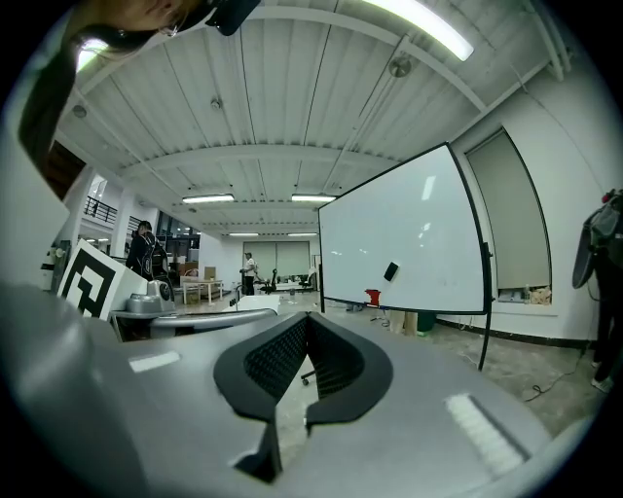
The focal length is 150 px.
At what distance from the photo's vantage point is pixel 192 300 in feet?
12.18

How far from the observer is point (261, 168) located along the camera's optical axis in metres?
2.32

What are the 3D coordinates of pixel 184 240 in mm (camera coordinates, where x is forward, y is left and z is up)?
(4316, 4598, 158)

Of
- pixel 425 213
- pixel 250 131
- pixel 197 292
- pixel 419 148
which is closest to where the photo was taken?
pixel 425 213

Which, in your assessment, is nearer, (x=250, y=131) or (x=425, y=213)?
(x=425, y=213)

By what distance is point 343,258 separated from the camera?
113.2cm

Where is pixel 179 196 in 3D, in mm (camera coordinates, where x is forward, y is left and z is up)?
(2757, 3218, 1172)

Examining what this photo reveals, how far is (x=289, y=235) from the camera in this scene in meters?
4.87

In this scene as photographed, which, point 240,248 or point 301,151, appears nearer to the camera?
point 301,151

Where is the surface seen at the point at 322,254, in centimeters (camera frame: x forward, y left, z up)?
(135.1, -9.7, -8.5)

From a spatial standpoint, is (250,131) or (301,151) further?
(301,151)

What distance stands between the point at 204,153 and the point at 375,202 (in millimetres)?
2352

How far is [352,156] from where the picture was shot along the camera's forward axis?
2.02 meters

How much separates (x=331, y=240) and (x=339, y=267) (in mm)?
246

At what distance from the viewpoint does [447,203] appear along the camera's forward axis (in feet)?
1.82

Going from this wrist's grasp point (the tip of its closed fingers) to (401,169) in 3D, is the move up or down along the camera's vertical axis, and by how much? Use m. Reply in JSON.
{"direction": "up", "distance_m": 0.508}

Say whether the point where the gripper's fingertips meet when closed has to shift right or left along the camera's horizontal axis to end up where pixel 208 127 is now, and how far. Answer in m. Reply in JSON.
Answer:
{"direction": "left", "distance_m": 1.295}

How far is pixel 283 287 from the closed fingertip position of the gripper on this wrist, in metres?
4.92

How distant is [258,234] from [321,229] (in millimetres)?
3737

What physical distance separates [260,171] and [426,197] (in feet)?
8.46

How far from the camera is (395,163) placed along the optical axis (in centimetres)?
218.8

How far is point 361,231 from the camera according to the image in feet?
3.28

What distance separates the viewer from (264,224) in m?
4.50

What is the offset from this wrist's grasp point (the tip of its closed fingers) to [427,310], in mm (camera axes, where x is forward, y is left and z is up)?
(491, -594, -281)

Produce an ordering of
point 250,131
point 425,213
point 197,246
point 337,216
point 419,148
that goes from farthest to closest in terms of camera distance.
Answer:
point 197,246 > point 419,148 > point 250,131 > point 337,216 > point 425,213

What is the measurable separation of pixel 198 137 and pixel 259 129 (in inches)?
34.45

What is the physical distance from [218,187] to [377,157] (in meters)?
3.14
